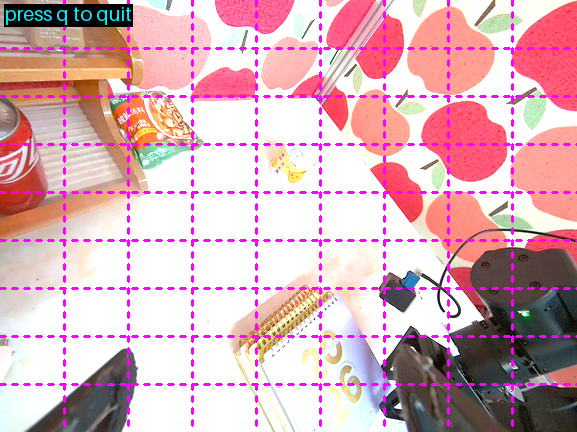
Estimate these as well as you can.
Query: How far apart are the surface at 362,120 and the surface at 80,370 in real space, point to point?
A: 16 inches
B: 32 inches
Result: B
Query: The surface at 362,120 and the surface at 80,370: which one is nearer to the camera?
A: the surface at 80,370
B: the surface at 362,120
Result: A
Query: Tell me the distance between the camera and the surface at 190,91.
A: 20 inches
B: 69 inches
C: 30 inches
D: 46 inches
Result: A
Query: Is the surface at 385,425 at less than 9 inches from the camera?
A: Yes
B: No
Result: B
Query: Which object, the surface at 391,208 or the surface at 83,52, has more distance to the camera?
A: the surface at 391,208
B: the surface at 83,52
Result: A
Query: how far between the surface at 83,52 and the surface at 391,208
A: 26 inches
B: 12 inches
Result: A
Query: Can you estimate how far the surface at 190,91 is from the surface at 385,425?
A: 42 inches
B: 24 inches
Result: B
